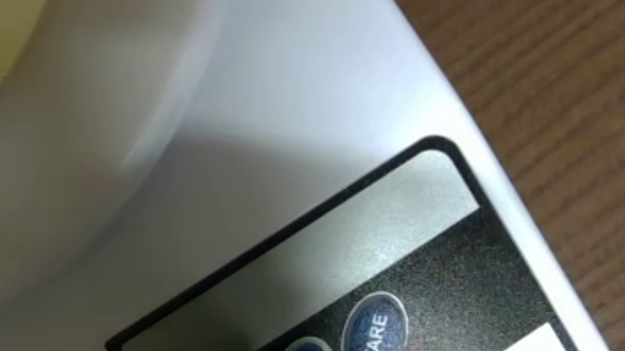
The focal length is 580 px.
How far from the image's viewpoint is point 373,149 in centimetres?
9.9

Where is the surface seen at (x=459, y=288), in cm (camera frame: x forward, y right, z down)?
(10.0, 2.5, 1.9)

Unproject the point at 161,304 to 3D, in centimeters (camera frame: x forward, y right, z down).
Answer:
(9.3, -2.5, 2.2)

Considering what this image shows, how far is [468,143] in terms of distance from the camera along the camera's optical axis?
101 millimetres

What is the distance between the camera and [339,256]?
9.7cm

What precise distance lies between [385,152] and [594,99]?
0.053 m

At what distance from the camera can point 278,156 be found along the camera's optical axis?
0.317 feet

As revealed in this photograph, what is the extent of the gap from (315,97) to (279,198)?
0.70 inches

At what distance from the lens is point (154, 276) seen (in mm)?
93

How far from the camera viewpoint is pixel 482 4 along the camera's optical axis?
126mm

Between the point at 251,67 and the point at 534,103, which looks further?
the point at 534,103

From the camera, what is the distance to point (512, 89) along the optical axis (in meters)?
0.125

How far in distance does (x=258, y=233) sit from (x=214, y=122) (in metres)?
0.020

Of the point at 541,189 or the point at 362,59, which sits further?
the point at 541,189

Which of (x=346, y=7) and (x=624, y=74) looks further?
(x=624, y=74)

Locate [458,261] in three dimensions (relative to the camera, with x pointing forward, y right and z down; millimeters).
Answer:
(100, 24, 15)

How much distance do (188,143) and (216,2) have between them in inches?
0.90

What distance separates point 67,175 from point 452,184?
6.3 centimetres

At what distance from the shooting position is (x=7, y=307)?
0.088 meters

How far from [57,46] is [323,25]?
43 millimetres

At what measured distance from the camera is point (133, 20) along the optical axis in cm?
8.7
